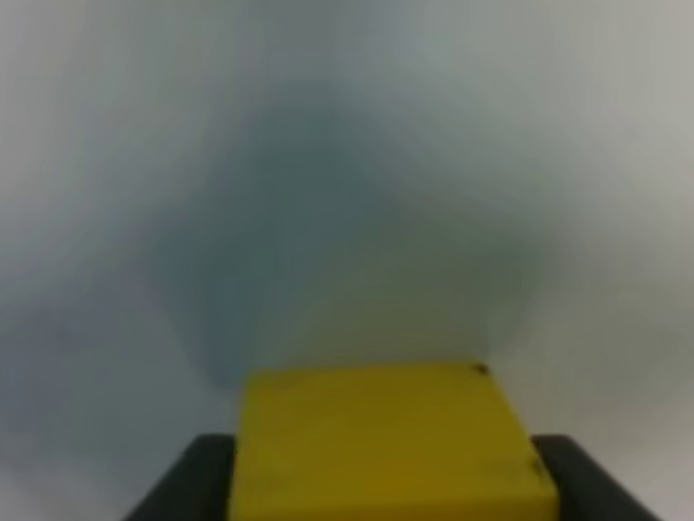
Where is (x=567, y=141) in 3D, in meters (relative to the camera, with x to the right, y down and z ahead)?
(0.037, -0.020, 0.137)

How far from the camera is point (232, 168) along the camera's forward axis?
0.133 m

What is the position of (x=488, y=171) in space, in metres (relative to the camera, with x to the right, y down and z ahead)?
(0.024, -0.015, 0.137)

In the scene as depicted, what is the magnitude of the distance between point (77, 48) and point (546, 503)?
0.305 feet

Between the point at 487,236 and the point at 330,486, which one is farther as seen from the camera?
the point at 487,236

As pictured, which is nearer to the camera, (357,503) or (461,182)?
(357,503)

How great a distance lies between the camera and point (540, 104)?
135 millimetres

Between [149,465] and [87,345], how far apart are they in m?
0.024

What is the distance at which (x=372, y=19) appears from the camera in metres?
0.129

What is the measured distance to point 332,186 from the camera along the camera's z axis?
0.443ft

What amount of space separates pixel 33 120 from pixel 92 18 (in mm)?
18

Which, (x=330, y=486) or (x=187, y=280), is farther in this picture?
(x=187, y=280)

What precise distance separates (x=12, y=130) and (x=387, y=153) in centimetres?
5.8

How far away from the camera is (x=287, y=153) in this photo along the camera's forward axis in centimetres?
13.3

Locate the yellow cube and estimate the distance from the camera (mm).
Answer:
(389, 463), 108 mm

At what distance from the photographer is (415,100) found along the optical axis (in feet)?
0.435

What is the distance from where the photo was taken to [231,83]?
129 millimetres

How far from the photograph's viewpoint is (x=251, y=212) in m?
0.135
